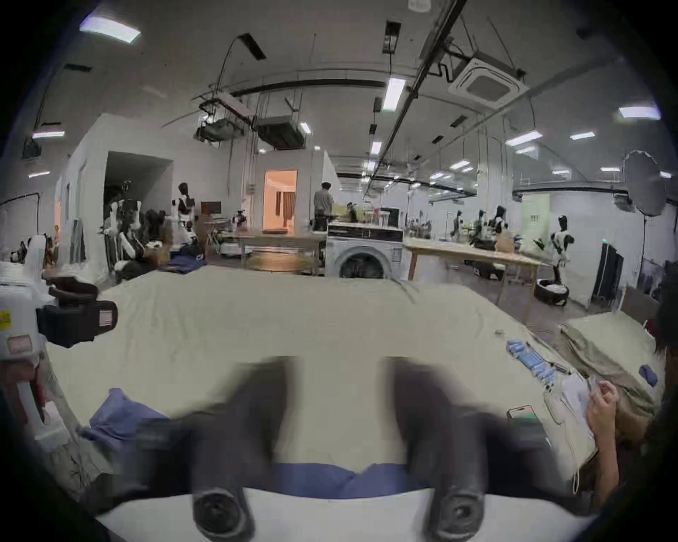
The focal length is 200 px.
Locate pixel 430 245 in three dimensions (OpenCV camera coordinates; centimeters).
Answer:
(81.7, -23.4, 166.3)

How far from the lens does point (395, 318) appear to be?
2.244 ft

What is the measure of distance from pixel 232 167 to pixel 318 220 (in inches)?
181.72

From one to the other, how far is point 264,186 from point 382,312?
6658mm

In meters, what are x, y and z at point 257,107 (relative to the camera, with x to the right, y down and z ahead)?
(-2.510, -5.070, 4.498)

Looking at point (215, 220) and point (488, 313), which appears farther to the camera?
point (215, 220)

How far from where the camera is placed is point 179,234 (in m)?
3.154

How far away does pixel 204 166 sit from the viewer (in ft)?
14.415

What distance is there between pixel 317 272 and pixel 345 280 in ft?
2.760

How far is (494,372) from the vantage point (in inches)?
15.18

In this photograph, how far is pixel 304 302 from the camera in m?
0.782

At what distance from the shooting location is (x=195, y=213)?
14.596ft

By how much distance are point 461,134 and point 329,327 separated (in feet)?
25.276

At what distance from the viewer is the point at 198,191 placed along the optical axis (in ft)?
14.362

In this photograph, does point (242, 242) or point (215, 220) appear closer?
point (242, 242)

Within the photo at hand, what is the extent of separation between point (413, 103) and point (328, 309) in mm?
7787

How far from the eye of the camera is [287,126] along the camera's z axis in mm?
4336

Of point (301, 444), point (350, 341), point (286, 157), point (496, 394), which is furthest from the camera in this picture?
point (286, 157)

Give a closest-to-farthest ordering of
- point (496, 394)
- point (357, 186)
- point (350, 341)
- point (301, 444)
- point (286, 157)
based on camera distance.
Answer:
point (301, 444)
point (496, 394)
point (350, 341)
point (286, 157)
point (357, 186)

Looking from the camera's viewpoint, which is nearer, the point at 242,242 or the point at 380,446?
the point at 380,446

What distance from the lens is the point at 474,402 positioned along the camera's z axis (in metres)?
0.306

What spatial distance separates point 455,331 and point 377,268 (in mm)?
1015

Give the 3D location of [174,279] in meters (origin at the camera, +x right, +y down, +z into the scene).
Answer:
(-0.879, 0.045, 0.838)
